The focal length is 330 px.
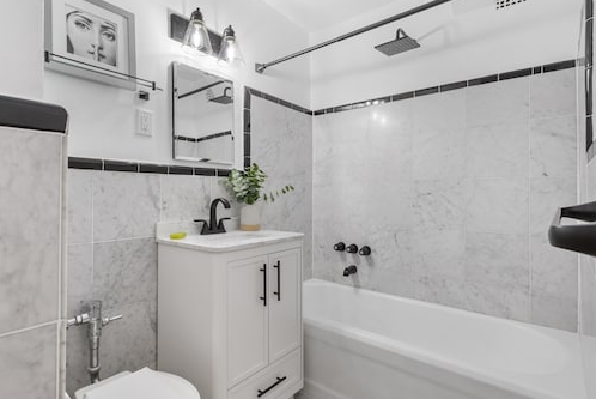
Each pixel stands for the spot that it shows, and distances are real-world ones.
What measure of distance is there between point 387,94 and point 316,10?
2.81 feet

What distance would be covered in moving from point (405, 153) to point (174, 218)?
5.34ft

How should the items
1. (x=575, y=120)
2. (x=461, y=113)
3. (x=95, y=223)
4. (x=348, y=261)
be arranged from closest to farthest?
(x=95, y=223) < (x=575, y=120) < (x=461, y=113) < (x=348, y=261)

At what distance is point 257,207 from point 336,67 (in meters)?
1.42

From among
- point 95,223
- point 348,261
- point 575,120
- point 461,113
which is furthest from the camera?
point 348,261

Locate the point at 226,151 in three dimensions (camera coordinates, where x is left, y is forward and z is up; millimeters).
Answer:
(457, 2108, 307)

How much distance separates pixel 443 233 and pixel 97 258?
2.03 meters

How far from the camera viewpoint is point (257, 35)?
2.38 metres

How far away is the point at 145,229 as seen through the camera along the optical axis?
5.43 ft

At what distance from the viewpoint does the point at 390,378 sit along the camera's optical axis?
1729 millimetres

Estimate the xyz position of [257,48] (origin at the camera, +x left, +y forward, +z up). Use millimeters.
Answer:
(293, 2384, 1092)

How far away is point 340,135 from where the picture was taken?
2.74 m

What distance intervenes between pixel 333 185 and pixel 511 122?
1279 mm

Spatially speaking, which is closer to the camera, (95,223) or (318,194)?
(95,223)

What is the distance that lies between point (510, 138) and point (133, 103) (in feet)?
6.98

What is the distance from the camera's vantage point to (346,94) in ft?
8.89

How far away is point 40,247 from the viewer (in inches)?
15.3

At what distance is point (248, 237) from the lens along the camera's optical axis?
72.5 inches

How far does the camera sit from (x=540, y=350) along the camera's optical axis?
187 centimetres

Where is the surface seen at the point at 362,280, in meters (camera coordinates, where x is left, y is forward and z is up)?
(-0.49, 2.63, -0.63)

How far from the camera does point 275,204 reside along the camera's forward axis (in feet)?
8.18

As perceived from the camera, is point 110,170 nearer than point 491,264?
Yes

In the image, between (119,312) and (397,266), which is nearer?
(119,312)
